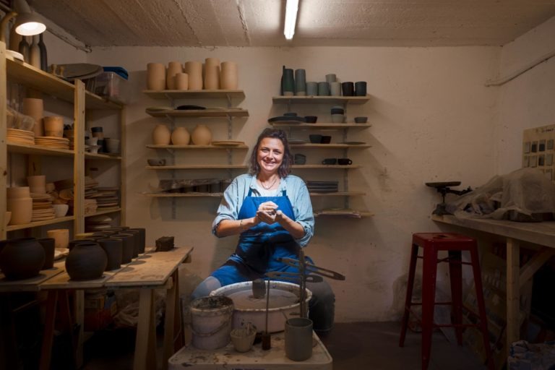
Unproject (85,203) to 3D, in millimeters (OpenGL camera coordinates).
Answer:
(-1612, -155, -2984)

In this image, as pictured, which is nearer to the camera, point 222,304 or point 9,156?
point 222,304

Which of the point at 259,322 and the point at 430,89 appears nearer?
the point at 259,322

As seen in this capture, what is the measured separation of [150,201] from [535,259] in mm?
3241

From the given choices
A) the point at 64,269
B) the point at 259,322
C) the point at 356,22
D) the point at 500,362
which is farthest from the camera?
the point at 356,22

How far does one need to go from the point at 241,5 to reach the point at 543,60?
102 inches

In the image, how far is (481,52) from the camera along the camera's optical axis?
357 centimetres

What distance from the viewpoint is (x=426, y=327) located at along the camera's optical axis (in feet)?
8.32

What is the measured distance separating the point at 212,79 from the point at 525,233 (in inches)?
107

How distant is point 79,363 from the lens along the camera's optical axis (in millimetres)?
2613

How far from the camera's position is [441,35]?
332cm

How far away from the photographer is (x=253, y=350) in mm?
1451

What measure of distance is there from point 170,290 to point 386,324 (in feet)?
7.26

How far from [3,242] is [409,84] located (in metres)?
3.49

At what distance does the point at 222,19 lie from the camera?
3.02m

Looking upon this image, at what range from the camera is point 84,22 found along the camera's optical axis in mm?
3061

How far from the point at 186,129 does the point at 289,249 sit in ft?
5.07

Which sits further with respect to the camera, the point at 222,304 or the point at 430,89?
the point at 430,89

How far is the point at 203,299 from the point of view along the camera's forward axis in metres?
1.61

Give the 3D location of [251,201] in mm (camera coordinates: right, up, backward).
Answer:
(-203, -131, -2730)

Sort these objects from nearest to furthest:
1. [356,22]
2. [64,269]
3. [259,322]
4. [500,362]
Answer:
[259,322], [64,269], [500,362], [356,22]

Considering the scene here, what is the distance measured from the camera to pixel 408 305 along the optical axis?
297 centimetres

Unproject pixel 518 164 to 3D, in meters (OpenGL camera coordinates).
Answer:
(2.25, 0.19, -3.32)
